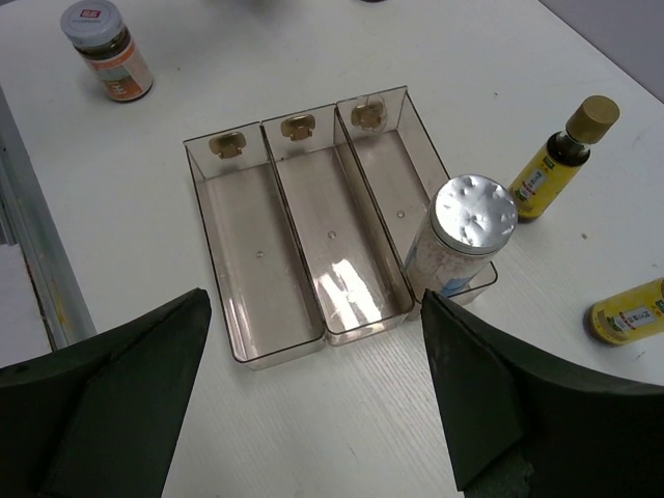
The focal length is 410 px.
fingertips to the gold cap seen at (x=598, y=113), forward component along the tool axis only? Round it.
~0.20 m
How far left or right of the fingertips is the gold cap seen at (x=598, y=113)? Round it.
0.21 m right
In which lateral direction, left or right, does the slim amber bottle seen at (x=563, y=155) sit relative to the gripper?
right
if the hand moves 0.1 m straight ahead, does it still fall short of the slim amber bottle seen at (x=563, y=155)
yes
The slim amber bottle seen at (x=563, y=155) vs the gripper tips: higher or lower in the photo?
higher
